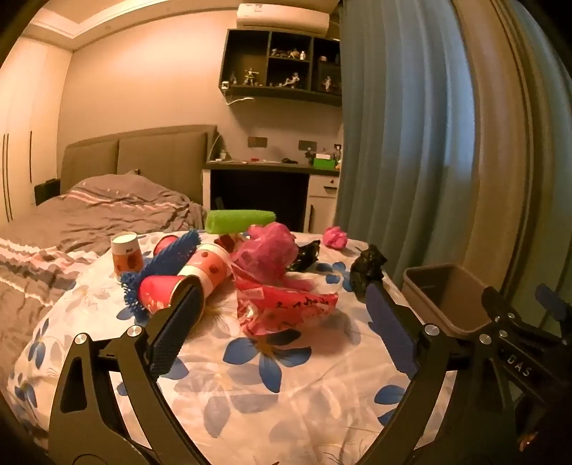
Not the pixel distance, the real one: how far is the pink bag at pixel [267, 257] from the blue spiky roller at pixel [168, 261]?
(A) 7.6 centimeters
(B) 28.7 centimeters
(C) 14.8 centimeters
(C)
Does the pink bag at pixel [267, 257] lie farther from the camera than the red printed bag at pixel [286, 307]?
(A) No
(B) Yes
(B)
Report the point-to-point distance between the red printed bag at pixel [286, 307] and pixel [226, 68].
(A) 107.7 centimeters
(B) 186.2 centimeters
(B)
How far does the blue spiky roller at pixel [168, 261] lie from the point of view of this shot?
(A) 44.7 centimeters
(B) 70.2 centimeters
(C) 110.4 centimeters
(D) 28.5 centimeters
(D)
